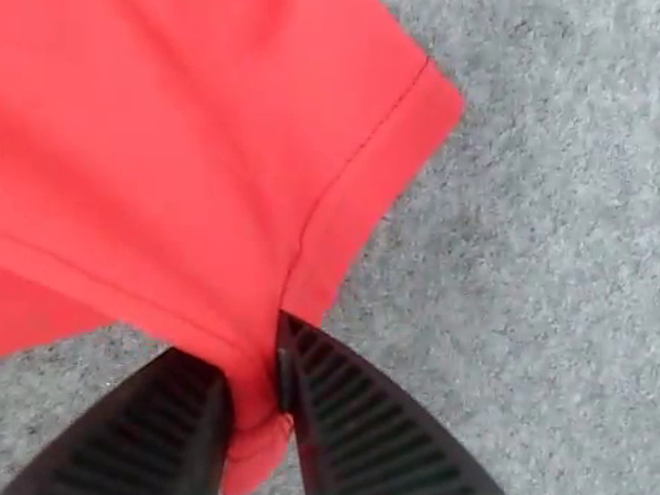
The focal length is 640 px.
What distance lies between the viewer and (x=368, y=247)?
8.21 inches

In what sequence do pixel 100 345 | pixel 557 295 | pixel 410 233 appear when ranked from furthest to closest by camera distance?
pixel 557 295, pixel 410 233, pixel 100 345

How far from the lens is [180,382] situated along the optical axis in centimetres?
11.0

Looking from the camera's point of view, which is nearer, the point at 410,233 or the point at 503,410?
the point at 410,233

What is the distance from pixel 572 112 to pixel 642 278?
0.080 metres

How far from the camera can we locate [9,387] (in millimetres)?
180

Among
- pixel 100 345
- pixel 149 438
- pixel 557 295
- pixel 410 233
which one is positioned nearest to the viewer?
pixel 149 438

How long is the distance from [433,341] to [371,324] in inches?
1.06

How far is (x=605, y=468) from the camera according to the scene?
0.286 m

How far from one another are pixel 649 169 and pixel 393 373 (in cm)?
12.4

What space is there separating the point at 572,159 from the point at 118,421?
7.36 inches

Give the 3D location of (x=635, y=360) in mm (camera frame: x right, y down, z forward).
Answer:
(126, 47, 272)

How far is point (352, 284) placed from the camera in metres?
0.211

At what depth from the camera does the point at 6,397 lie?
18.1 cm

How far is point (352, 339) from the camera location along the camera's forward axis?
0.217m

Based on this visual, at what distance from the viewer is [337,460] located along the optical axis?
9.4 centimetres

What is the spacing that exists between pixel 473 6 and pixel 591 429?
0.594 feet

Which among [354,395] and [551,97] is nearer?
[354,395]

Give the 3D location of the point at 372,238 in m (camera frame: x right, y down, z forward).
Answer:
(0.014, -0.003, 0.208)

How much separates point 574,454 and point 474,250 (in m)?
0.112

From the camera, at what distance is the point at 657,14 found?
0.738 ft

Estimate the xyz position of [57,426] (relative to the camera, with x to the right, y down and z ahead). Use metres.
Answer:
(-0.080, 0.052, 0.189)

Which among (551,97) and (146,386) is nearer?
(146,386)
